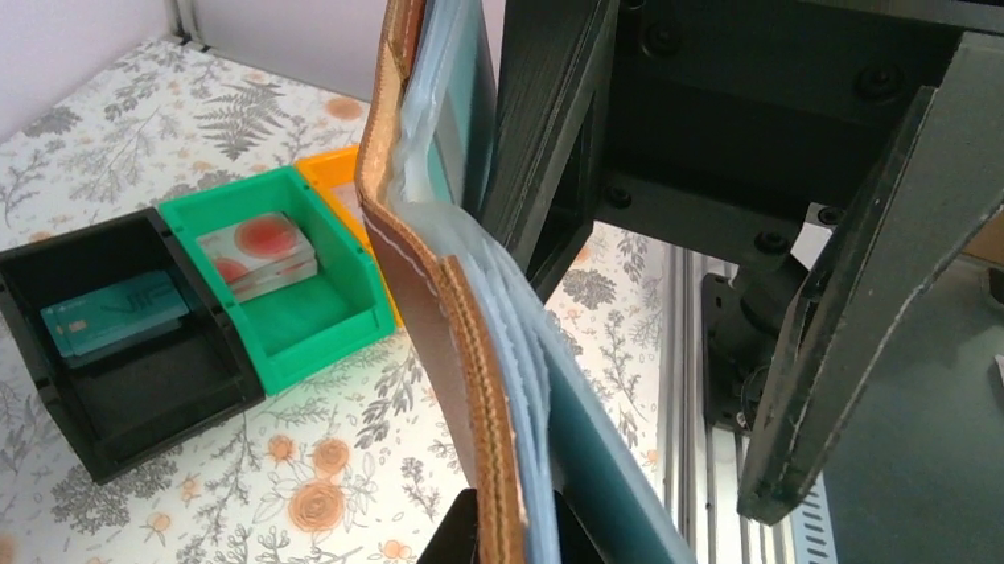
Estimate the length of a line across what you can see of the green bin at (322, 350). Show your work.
Actual size ≈ 18.7 cm
Edge pixels: (237, 181), (342, 359)
Size in pixels = √((342 - 237)² + (359 - 181)²) = 207 px
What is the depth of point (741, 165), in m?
0.134
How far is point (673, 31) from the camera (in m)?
0.111
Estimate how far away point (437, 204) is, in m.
0.090
